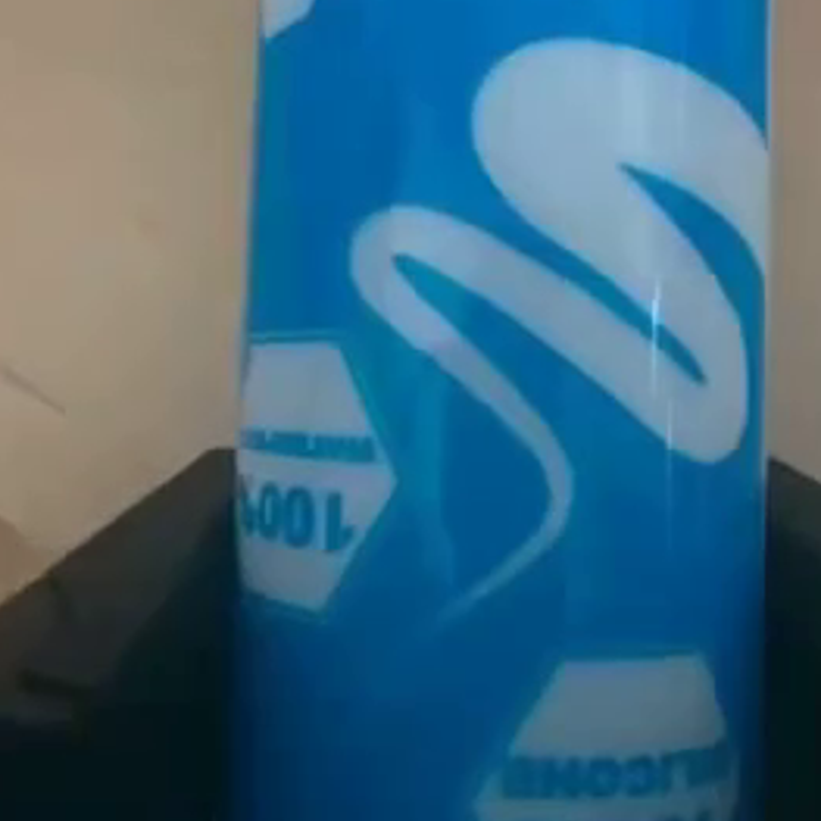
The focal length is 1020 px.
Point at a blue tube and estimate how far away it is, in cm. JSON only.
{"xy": [501, 513], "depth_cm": 7.4}
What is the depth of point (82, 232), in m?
0.125
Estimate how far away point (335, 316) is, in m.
0.079
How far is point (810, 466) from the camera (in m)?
0.111
